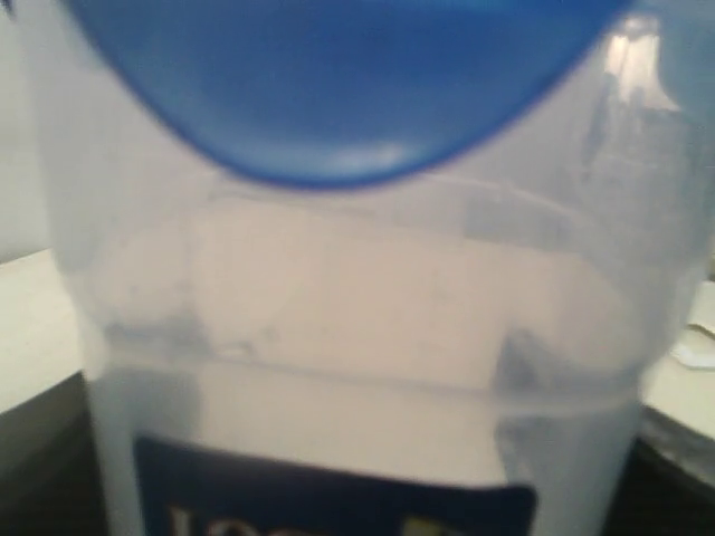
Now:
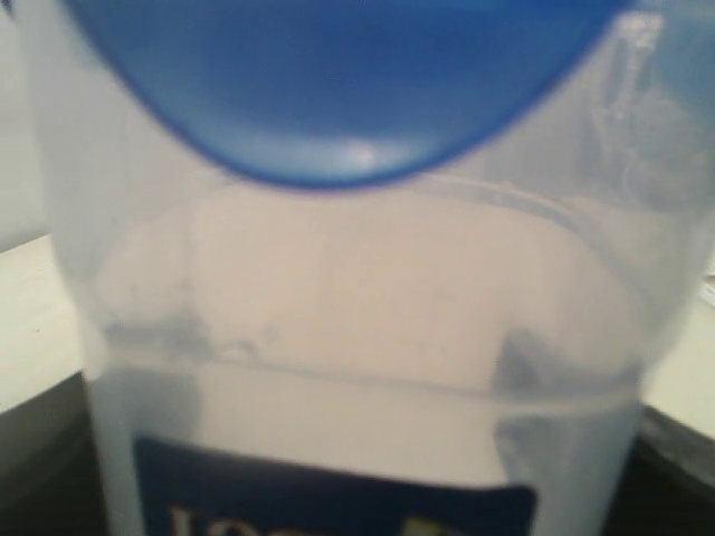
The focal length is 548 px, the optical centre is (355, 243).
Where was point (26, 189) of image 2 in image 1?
out of view
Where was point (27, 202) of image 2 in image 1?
out of view
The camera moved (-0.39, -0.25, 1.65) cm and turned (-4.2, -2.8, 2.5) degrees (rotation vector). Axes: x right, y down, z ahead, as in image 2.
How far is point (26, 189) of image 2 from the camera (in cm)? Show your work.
In image 1: out of view, so can't triangulate
Depth ≈ 50.1 cm
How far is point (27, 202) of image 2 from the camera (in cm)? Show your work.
In image 1: out of view, so can't triangulate
Depth ≈ 50.4 cm
